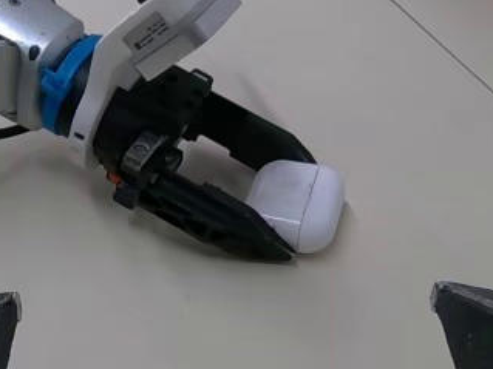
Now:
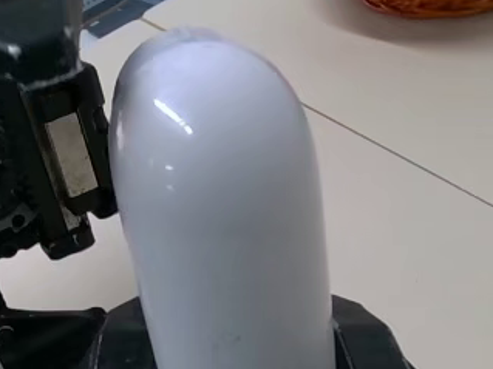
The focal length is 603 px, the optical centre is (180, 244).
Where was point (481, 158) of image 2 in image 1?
out of view
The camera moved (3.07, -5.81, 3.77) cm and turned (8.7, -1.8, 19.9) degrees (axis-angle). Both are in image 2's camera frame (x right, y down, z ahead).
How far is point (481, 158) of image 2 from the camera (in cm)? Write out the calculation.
Match in image 1: out of view, so can't triangulate
Depth ≈ 34.1 cm
